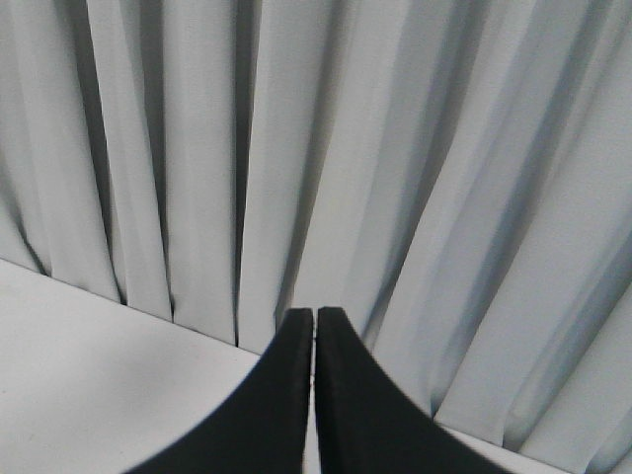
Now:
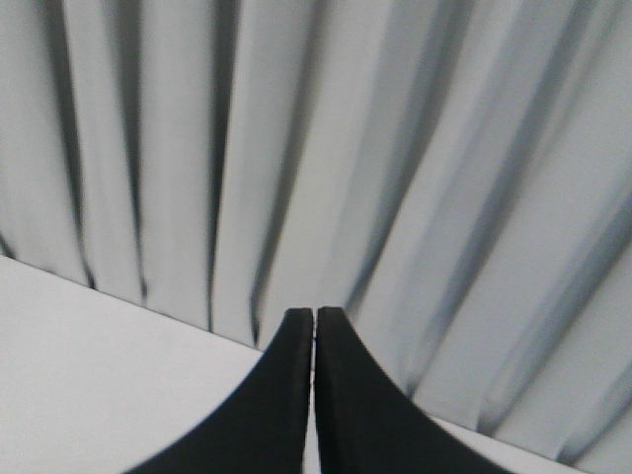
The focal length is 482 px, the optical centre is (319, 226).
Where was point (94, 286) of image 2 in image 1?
[126, 303]
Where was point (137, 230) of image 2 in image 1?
[165, 248]
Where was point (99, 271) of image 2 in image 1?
[129, 287]
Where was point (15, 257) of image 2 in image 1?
[49, 274]
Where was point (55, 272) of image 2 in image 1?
[88, 288]
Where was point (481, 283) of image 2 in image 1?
[502, 298]
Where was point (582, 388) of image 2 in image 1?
[607, 403]
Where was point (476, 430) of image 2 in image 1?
[501, 445]
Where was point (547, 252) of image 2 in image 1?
[568, 266]
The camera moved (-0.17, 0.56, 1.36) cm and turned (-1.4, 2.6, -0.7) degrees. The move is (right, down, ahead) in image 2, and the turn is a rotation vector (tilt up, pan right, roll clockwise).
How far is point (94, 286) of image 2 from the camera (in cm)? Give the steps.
In image 1: (126, 303)
Lens distortion: small
Corrected for the turn = (126, 303) rotated by (1.4, -2.6, 0.7) degrees = (100, 290)
Disparity in x = 100 − 94 = 6 px, too small to triangulate
Depth by eye ≈ 79.1 cm
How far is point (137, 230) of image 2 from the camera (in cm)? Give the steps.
In image 1: (165, 248)
Lens distortion: small
Corrected for the turn = (165, 248) rotated by (1.4, -2.6, 0.7) degrees = (140, 234)
Disparity in y = 234 − 230 = 4 px, too small to triangulate
Depth by eye ≈ 69.0 cm
